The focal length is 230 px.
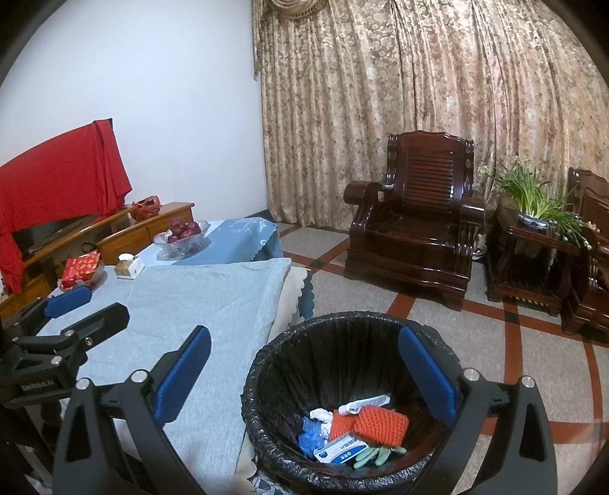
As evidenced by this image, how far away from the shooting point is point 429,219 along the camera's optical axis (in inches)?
59.11

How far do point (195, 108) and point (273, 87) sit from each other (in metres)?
0.97

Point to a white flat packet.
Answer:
[365, 404]

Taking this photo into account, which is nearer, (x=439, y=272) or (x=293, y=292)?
(x=293, y=292)

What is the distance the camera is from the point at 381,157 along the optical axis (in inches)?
72.45

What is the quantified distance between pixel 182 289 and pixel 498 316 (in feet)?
5.05

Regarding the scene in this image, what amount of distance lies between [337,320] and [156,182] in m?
1.95

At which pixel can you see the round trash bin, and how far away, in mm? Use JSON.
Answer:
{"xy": [267, 377], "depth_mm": 338}

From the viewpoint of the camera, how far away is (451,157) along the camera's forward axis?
1.35 meters

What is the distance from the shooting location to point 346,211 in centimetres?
231.2

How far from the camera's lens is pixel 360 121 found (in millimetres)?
1835

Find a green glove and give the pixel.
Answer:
(375, 455)

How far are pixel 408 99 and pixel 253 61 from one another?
1.95 m

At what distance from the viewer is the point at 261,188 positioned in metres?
2.70

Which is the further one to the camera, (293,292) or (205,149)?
(205,149)

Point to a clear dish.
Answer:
(81,269)

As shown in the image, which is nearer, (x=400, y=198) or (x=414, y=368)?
(x=414, y=368)

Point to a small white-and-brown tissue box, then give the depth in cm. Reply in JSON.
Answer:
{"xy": [128, 265], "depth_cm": 70.0}

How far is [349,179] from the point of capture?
2156 mm

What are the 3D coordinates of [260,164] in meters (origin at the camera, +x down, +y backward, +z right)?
(-1.133, -2.594, -0.534)

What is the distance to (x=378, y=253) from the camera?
1.34 meters

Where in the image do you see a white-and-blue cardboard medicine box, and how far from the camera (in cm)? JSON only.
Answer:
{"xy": [341, 453], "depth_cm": 34.3}

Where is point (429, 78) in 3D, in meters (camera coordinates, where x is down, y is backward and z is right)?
(-1.423, -1.224, 0.984)
